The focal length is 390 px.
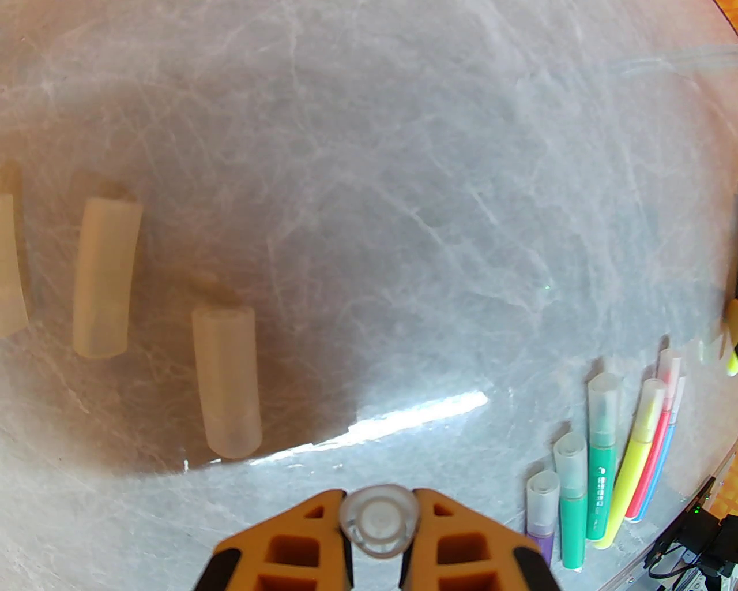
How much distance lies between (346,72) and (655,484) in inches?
11.92

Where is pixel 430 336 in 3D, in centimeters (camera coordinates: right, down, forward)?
(1.8, 0.8, 11.3)

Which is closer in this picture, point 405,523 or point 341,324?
point 405,523

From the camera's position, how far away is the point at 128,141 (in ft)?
0.24

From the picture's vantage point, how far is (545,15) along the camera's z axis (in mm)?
100

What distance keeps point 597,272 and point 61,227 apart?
0.18 meters

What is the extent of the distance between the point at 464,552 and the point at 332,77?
0.12 m

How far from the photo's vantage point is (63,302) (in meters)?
0.08

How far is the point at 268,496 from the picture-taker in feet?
0.35

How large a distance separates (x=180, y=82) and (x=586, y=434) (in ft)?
0.68

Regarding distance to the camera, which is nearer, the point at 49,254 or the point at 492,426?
the point at 49,254

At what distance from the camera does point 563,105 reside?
4.38 inches

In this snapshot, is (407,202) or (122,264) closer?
(122,264)

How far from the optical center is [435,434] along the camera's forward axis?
0.401 feet

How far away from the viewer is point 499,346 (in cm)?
12.3

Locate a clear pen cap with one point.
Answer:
(379, 528)

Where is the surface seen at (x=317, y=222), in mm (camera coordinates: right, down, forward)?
(-12, -22, 95)

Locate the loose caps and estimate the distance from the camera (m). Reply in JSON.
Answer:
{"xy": [228, 381], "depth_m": 0.086}

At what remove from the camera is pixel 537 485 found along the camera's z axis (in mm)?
148
